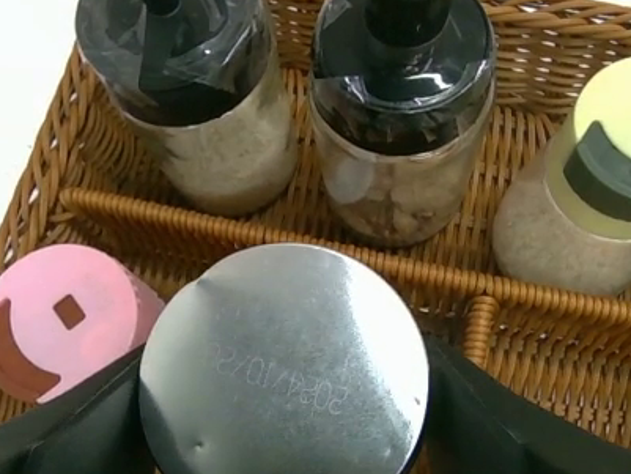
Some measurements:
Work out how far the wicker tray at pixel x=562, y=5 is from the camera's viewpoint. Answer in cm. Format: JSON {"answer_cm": 26.2}
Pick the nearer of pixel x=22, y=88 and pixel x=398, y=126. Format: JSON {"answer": "pixel x=398, y=126"}
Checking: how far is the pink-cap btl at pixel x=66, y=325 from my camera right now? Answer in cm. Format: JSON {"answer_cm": 17.1}
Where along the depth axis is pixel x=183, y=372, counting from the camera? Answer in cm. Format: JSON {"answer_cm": 11.6}
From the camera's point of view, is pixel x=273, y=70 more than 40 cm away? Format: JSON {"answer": false}
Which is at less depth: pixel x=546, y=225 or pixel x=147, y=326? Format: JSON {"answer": "pixel x=147, y=326"}
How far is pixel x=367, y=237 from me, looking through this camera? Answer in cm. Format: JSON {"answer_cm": 27.7}
